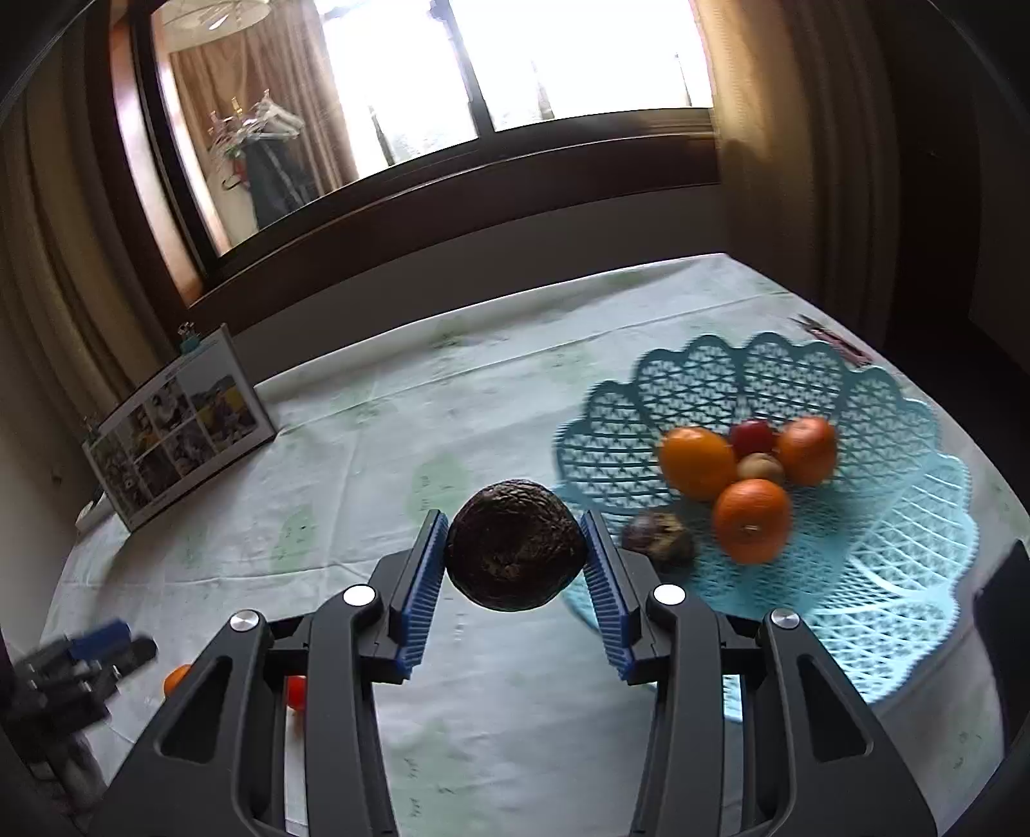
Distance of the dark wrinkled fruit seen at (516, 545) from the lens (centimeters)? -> Depth: 10.7 centimeters.
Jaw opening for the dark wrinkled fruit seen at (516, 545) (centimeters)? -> That'd be about 4.0 centimeters.
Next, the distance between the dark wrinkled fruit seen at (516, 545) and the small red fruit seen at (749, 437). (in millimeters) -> ~159 millimeters
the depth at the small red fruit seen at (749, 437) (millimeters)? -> Approximately 193 millimeters.
